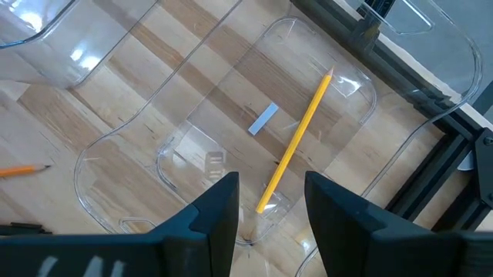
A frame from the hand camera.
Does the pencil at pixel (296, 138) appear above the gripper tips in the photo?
Yes.
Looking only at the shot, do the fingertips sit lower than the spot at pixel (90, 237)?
No.
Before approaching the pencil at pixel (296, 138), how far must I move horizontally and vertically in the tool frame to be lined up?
Shift 3.8 cm right and 3.9 cm down.
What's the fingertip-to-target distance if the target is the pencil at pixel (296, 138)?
Around 16.8 cm to the pencil at pixel (296, 138).
